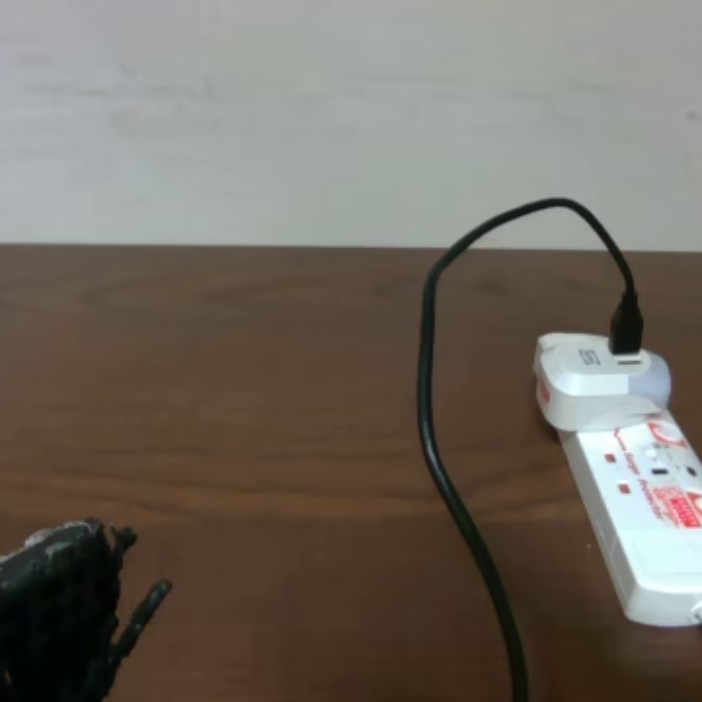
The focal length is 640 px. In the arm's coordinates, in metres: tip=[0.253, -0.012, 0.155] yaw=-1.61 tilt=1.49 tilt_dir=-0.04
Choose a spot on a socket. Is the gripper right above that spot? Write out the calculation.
Socket: at (654, 502)
Going straight down, the gripper lands: below the image
Offset right in the image ~ 0.112 m
Offset up in the image ~ 0.161 m
Image right, in the arm's axes = (cos(yaw), sin(yaw)) = (cos(-1.61), sin(-1.61)) = (-0.039, -0.999)
Image up, in the arm's axes = (-sin(yaw), cos(yaw)) = (0.999, -0.039)
Move = offset right * image right + offset up * image up = 0.112 * (-0.039, -0.999) + 0.161 * (0.999, -0.039) = (0.156, -0.118) m
Target = tip + move = (0.253, -0.012) + (0.156, -0.118) = (0.409, -0.130) m
Length of the move = sqrt(0.156**2 + (-0.118)**2) = 0.196 m
Lined up (within 0.02 m)? 0.196 >= 0.02, so no
